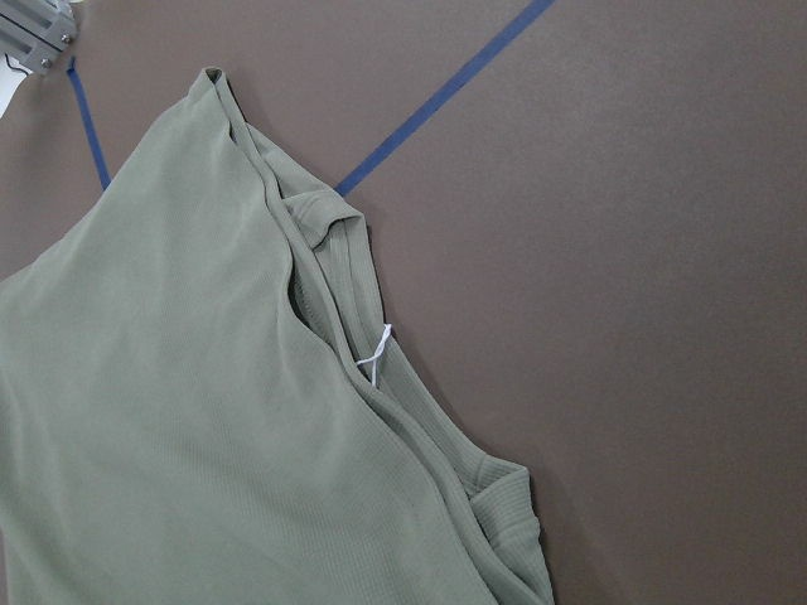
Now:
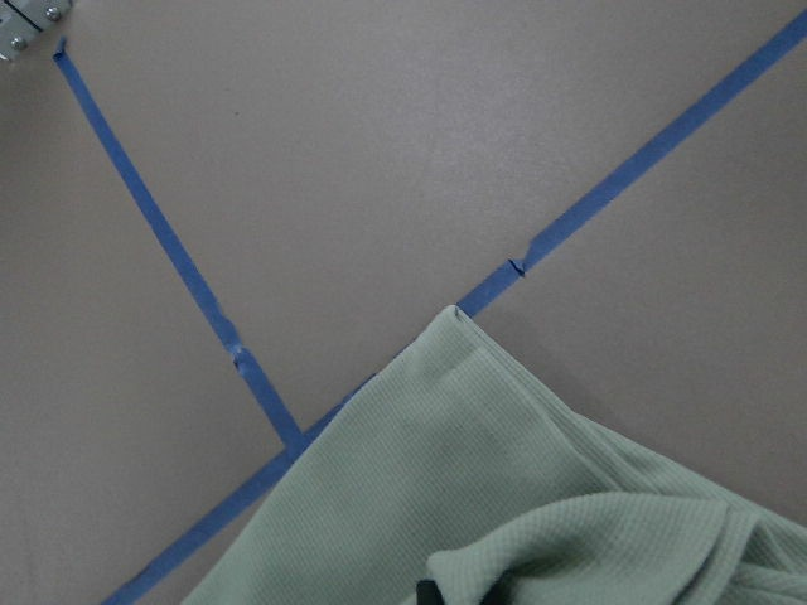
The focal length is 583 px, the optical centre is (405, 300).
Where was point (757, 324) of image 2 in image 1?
[413, 281]
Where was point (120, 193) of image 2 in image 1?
[92, 177]
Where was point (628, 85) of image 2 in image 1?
[384, 92]
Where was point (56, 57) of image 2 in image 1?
[68, 72]
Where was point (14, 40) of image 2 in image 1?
[43, 61]
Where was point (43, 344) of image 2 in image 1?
[41, 284]
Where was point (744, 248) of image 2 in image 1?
[420, 224]
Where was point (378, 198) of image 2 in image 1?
[226, 182]
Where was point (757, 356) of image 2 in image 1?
[408, 303]
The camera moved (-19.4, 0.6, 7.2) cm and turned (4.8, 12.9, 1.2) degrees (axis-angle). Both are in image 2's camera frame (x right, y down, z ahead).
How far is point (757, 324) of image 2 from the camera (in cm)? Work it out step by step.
Match in image 1: (413, 281)
Lens distortion: small
With the camera's turn undone = (413, 281) rotated by (-4.8, -12.9, -1.2) degrees = (280, 331)
Shift in x = 280 - 757 = -477 px
Pixels from centre = 280 - 405 = -125 px
Depth = (focal length * move right - pixels from centre * move ahead) / shift = (583 * (-19.4) - (-125) * 7.2) / (-477) = (-11310.2 - (-900)) / (-477) = -10410.2 / (-477) = 21.8 cm
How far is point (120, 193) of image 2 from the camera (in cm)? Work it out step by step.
Match in image 1: (92, 177)
Lens distortion: small
With the camera's turn undone = (92, 177) rotated by (-4.8, -12.9, -1.2) degrees = (-100, 220)
Shift in x = -100 - 120 = -220 px
Pixels from centre = -100 - 405 = -505 px
Depth = (focal length * move right - pixels from centre * move ahead) / shift = (583 * (-19.4) - (-505) * 7.2) / (-220) = (-11310.2 - (-3636)) / (-220) = -7674.2 / (-220) = 34.9 cm
